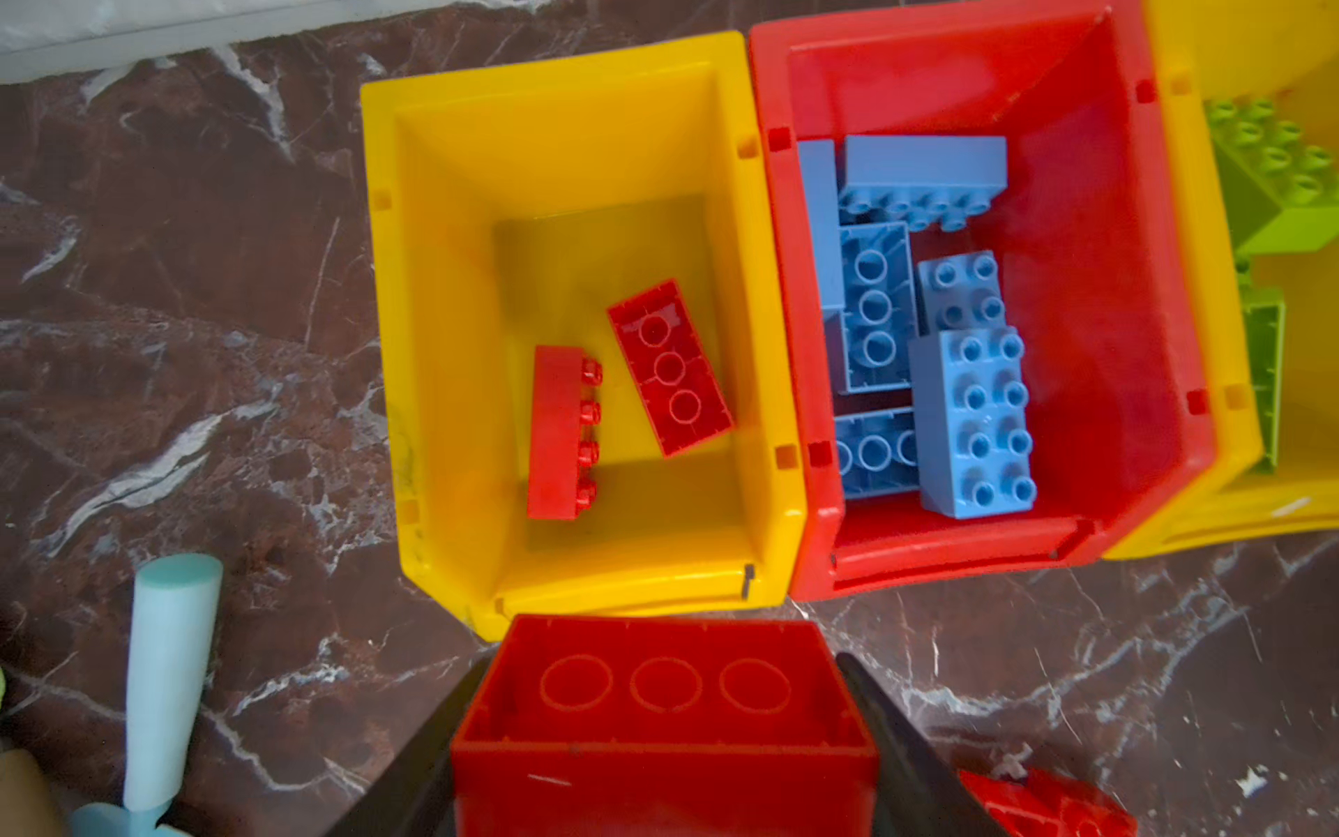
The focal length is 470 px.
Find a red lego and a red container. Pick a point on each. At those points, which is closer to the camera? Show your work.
Red lego: at (653, 326), depth ≈ 19.5 cm
Red container: at (1034, 71), depth ≈ 16.5 cm
Depths: 16.5 < 19.5
Closer: red container
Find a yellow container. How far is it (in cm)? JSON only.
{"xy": [565, 181], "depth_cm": 19.2}
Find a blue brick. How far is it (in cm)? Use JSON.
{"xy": [969, 393], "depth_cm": 16.9}
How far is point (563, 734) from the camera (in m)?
0.075
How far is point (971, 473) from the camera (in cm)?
17.0
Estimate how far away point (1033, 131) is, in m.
0.177
